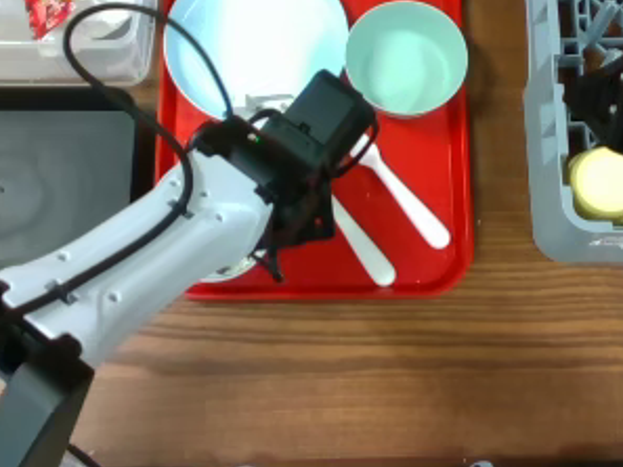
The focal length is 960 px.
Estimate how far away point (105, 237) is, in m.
0.502
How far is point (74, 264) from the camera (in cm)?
48.0
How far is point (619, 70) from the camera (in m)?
0.583
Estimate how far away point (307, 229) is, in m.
0.778
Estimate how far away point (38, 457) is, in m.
0.426
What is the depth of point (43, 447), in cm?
42.2
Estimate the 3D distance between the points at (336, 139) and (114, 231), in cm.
21.7
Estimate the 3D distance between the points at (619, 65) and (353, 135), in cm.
19.8
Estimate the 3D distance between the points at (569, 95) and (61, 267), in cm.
33.9
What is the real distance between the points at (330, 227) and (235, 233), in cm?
22.6
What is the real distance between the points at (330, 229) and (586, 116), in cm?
25.3
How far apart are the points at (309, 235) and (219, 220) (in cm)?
23.8
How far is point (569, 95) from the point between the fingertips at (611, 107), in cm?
5.0
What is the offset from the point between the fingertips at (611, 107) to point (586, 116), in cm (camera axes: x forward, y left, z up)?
-5.4, 3.1, -0.8
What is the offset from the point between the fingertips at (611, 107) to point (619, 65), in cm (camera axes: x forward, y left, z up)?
-7.7, 1.7, 2.2
